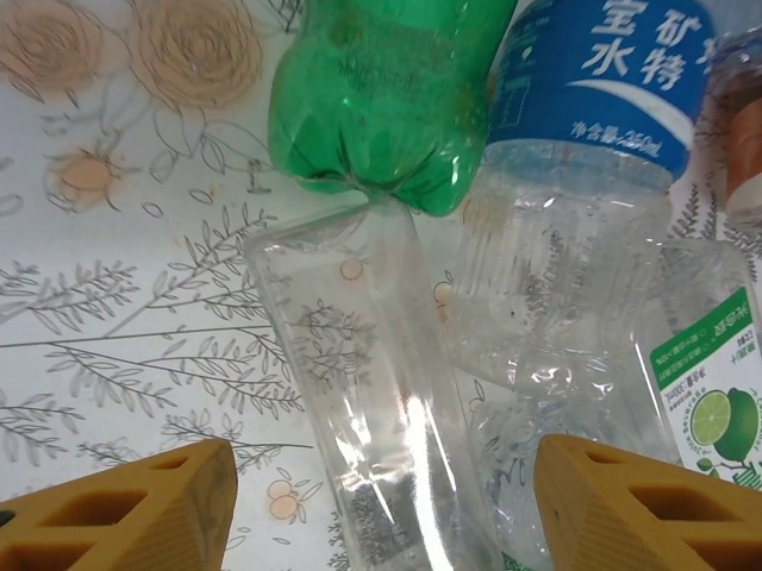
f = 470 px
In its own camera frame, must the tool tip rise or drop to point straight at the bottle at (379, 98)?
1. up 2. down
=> 1
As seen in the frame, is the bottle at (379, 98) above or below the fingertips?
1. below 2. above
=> 2
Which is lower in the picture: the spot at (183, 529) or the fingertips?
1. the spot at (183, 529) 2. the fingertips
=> 1
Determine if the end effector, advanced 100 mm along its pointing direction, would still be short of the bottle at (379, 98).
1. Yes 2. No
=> 2
